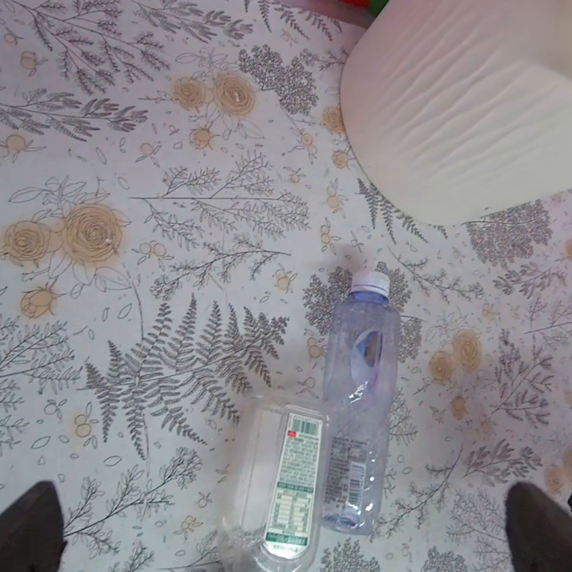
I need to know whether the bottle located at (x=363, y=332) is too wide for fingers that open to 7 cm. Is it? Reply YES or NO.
NO
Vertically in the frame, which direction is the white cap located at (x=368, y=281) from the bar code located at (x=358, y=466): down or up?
Up
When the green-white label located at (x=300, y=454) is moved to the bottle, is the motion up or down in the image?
Up
